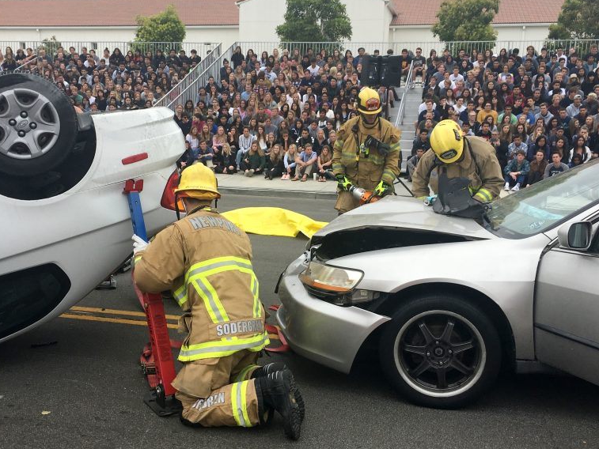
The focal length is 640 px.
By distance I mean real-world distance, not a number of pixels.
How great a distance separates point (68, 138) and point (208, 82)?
1737 cm

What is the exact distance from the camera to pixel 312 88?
19.0 m

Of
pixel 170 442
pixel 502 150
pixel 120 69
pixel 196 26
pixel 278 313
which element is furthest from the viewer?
pixel 196 26

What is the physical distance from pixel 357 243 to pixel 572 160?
11.3 meters

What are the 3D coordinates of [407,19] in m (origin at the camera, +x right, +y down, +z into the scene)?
(8.83, -16.88, 52.77)

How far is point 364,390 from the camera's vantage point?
386 cm

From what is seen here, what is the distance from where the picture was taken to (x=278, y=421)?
352cm

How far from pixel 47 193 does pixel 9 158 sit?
0.34 m

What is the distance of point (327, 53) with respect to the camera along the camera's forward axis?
73.3 ft

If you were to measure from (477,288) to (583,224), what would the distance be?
620mm

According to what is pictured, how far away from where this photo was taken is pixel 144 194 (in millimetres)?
4442

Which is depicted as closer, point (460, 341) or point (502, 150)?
point (460, 341)

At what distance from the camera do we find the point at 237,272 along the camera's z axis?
137 inches

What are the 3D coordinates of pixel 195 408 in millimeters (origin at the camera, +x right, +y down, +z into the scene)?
(-553, 973, 3375)

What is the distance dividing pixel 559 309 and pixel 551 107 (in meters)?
13.7

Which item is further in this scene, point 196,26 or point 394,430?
point 196,26

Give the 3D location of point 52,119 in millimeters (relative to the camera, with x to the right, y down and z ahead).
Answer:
(-1458, -619, 3739)

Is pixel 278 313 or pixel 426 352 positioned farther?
pixel 278 313

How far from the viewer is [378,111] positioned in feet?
20.0

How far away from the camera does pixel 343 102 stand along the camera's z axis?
58.2ft

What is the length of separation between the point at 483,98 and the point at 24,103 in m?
14.2

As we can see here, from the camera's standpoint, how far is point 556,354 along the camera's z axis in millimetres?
3411

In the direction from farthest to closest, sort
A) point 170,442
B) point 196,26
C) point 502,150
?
point 196,26 → point 502,150 → point 170,442
